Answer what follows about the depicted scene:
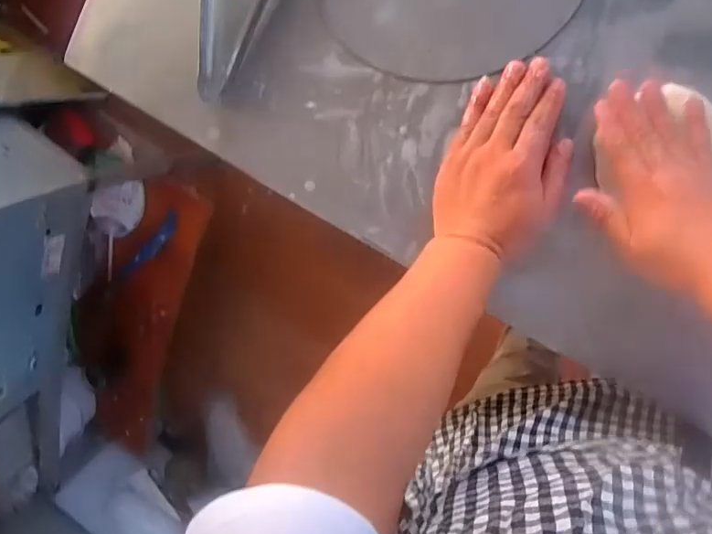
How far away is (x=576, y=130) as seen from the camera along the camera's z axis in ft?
1.424

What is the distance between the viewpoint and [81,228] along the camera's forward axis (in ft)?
3.449

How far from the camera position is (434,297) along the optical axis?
384mm

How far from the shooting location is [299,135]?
1.700ft

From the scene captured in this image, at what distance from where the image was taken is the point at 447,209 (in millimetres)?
454

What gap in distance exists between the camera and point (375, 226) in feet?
1.682

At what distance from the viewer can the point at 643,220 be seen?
37.5cm
